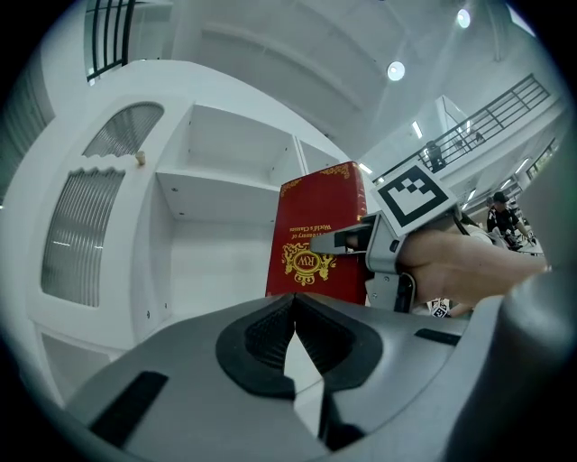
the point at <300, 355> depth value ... 0.399 m
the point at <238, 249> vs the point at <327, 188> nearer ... the point at <327, 188>
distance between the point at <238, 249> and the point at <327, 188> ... 0.372 m
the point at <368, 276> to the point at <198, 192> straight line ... 0.381 m
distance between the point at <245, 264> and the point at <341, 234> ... 0.387 m
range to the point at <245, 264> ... 0.459 m
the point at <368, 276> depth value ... 0.168 m
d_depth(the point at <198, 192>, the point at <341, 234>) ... 0.124 m
